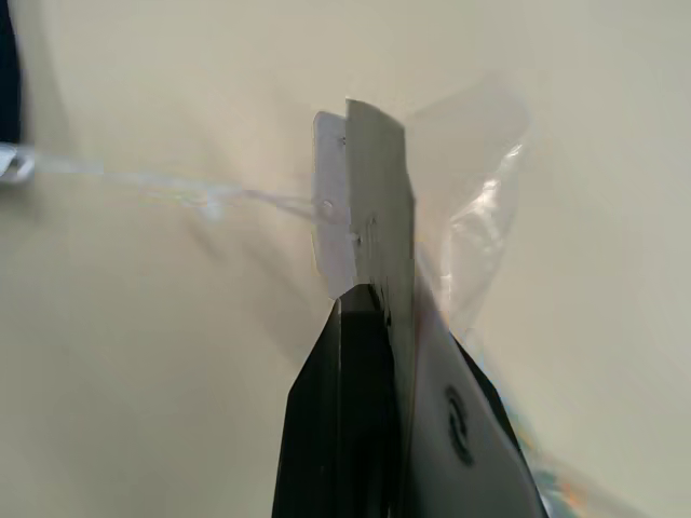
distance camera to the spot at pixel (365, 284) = 93 mm
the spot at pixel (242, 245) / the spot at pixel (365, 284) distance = 75 mm
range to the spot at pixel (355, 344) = 68 mm
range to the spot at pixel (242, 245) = 155 mm
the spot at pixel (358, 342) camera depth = 68 mm
